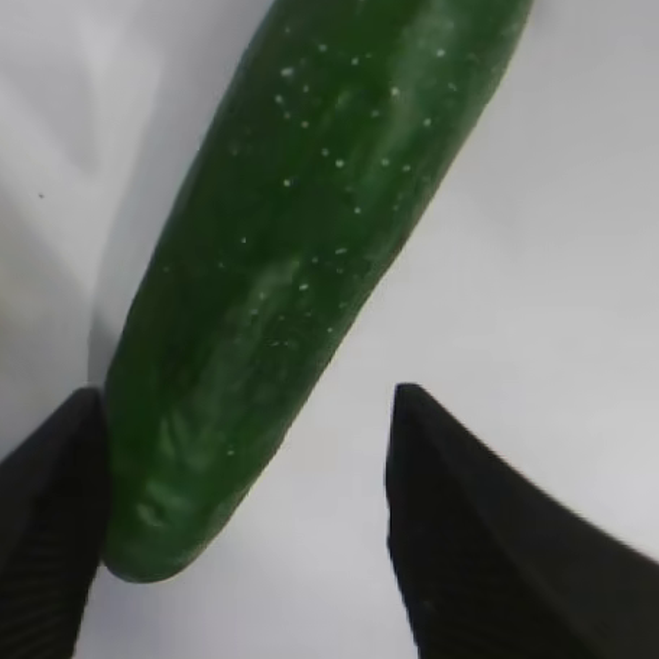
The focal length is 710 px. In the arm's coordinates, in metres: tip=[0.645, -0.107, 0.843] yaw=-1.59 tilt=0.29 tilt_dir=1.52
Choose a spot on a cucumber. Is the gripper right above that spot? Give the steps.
Cucumber: at (304, 240)
Spot straight below the gripper: (268, 376)
Error right in the image ≈ 0.005 m
Error up in the image ≈ 0.028 m
Image right, in the arm's axes = (cos(yaw), sin(yaw)) = (cos(-1.59), sin(-1.59)) = (-0.019, -1.000)
Image up, in the arm's axes = (-sin(yaw), cos(yaw)) = (1.000, -0.019)
Move = error right × image right + error up × image up = 0.005 × (-0.019, -1.000) + 0.028 × (1.000, -0.019) = (0.028, -0.006) m
New position = tip + move = (0.645, -0.107) + (0.028, -0.006) = (0.673, -0.113) m
Length of the move = √(0.028² + (-0.006)²) = 0.029 m
Lined up (within 0.02 m)? 0.029 ≥ 0.02, so no
